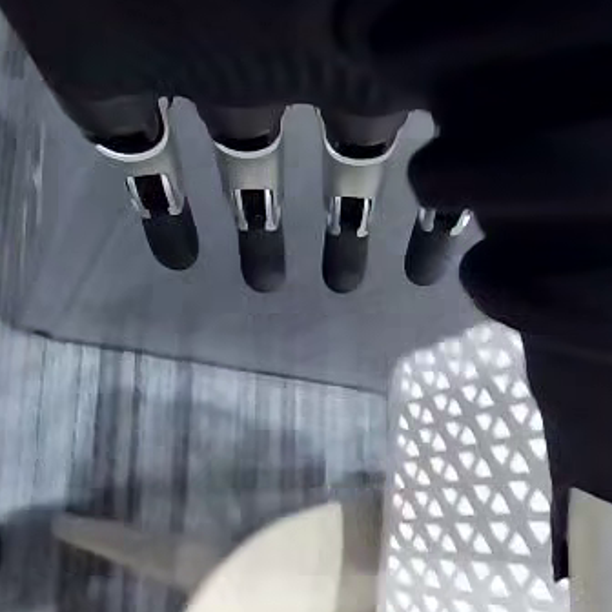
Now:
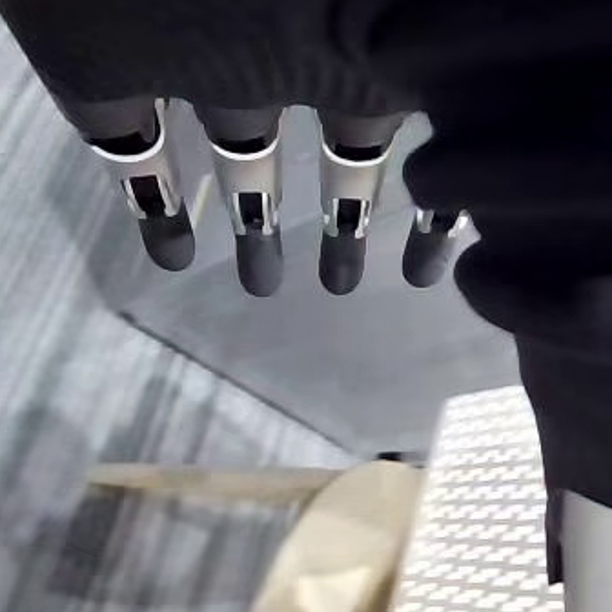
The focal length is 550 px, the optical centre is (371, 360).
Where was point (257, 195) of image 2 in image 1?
on the gripper
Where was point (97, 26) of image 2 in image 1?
on the gripper
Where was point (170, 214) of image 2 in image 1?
on the gripper
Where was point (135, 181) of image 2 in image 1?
on the gripper
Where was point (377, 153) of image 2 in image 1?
on the gripper
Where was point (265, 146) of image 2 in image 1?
on the gripper
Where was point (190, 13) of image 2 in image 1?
on the gripper
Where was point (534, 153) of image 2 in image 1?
on the gripper
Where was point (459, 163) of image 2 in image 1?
on the gripper
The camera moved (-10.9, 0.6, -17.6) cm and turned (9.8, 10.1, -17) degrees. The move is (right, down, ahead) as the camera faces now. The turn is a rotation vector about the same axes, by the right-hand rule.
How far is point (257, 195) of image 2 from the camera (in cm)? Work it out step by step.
Match in image 1: it moves with the camera, so can't triangulate
Depth by eye ≈ 14.3 cm
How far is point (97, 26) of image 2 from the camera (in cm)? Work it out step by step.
Match in image 1: it moves with the camera, so can't triangulate
Depth by eye ≈ 6.4 cm
